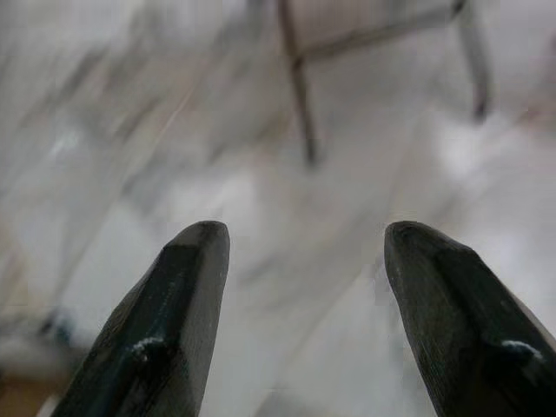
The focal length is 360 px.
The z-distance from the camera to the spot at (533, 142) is 829mm.
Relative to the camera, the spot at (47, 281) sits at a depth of 831mm.
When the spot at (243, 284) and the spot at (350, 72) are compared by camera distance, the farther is the spot at (350, 72).
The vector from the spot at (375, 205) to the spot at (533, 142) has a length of 414mm.
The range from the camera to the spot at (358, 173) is 824mm.
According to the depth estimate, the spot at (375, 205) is 801mm from the camera.
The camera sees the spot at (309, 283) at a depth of 753mm.
